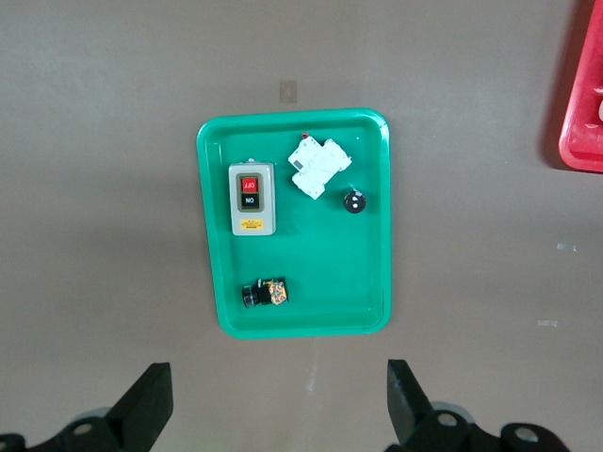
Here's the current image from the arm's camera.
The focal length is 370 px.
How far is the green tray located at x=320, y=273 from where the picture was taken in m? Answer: 0.561 metres
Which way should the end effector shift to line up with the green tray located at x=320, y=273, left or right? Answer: Right
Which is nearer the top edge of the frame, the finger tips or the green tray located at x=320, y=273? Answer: The green tray located at x=320, y=273
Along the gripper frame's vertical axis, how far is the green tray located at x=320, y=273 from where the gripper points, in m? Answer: Down: 0.039 metres
